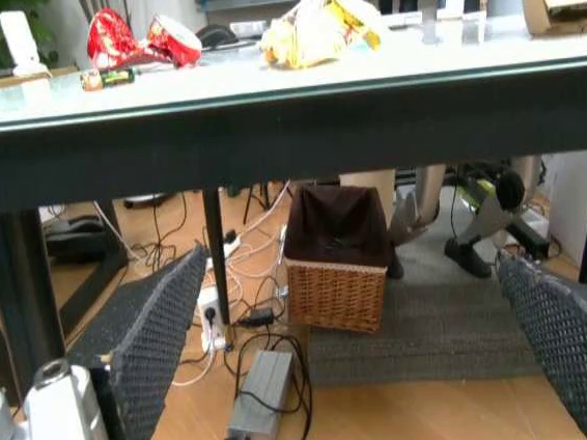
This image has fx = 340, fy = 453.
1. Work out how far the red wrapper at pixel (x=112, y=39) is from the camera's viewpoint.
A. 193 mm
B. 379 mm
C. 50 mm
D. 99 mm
B.
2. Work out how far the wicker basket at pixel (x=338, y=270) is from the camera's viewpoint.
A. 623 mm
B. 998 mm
B.
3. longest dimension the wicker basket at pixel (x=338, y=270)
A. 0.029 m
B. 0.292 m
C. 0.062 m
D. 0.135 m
B.
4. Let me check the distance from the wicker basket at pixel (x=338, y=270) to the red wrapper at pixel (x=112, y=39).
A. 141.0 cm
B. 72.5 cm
B.
